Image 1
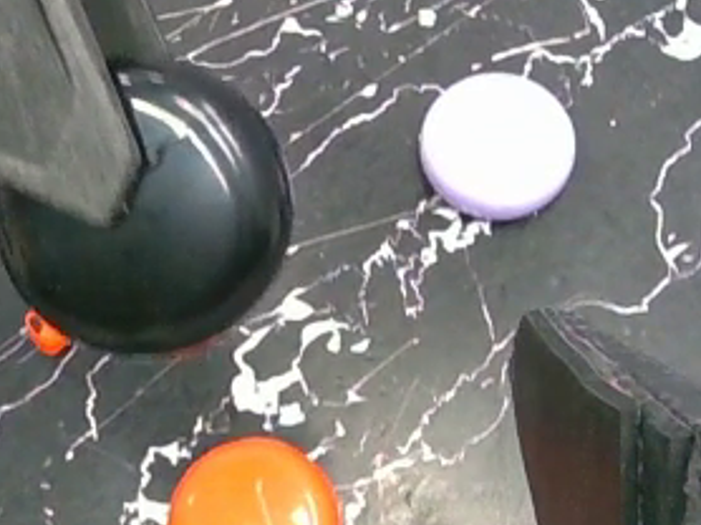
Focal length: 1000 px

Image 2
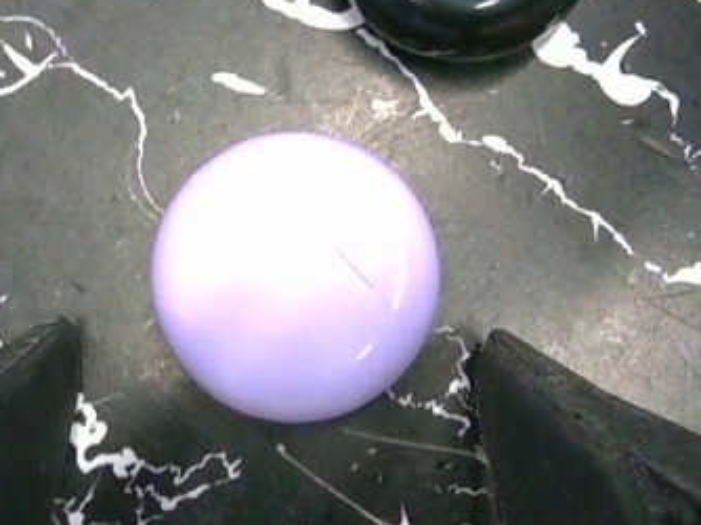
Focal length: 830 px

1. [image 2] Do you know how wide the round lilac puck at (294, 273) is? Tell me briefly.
4.8 centimeters or so.
